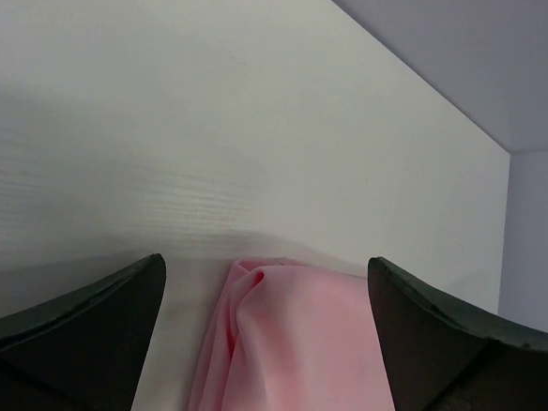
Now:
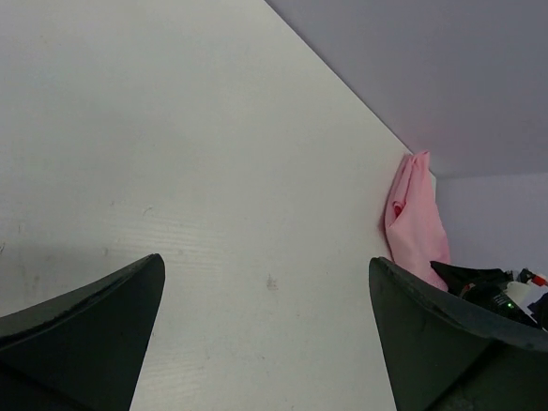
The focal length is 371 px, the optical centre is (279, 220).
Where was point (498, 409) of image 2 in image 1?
on the gripper
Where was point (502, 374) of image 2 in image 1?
on the gripper
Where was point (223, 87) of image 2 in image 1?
[186, 122]
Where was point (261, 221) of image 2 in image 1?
hidden
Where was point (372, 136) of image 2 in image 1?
[437, 127]
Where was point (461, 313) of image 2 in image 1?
on the gripper
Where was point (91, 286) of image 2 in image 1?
on the gripper
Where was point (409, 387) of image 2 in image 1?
on the gripper
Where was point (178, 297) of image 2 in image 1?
out of view
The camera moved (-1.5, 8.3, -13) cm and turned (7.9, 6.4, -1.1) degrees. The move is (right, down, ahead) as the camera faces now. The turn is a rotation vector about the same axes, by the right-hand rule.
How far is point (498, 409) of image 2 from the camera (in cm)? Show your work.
In image 1: it moves with the camera, so can't triangulate
Estimated depth ≈ 6.3 cm
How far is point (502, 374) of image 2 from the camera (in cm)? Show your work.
In image 1: it moves with the camera, so can't triangulate
Estimated depth ≈ 6.1 cm
